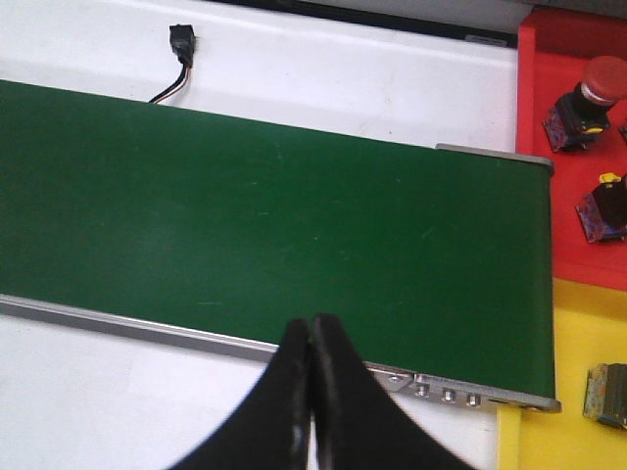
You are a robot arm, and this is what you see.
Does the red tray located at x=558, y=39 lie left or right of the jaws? right
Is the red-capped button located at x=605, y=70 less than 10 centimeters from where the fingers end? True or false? False.
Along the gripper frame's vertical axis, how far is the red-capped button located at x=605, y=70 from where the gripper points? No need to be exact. Move the gripper 2 inches up.
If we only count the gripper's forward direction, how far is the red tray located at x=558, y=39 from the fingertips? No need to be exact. The red tray located at x=558, y=39 is 14 inches ahead.
